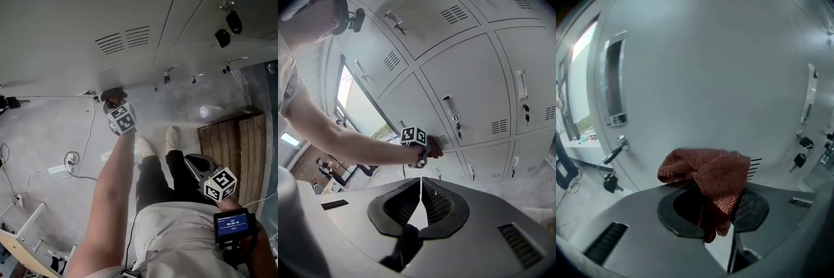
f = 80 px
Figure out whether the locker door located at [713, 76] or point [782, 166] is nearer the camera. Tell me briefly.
The locker door located at [713, 76], I think.
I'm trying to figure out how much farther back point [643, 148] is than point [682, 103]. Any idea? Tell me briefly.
1.1in more distance.
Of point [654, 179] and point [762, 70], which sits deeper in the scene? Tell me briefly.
point [654, 179]
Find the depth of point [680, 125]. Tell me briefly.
3.4in, roughly.
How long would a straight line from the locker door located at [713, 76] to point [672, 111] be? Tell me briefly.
About 2.0in, straight-line.
